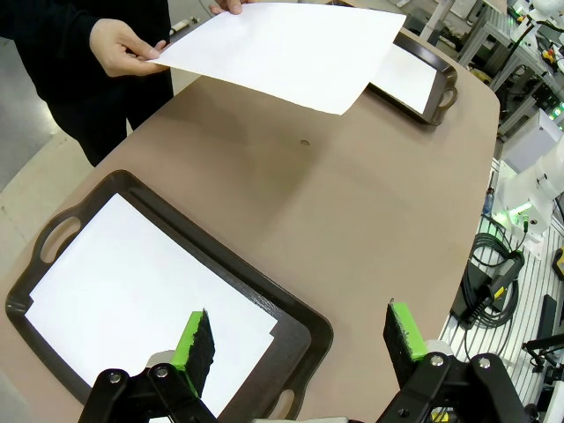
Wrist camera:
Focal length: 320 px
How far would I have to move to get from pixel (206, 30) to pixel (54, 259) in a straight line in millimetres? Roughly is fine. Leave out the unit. 385
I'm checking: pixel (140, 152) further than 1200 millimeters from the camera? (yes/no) No
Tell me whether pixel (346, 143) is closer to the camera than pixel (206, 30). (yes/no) No
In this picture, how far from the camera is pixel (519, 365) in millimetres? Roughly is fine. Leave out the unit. 631
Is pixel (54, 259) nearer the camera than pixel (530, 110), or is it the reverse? pixel (54, 259)
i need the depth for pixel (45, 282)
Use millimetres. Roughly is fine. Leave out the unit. 360
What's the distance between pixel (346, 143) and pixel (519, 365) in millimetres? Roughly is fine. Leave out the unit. 740
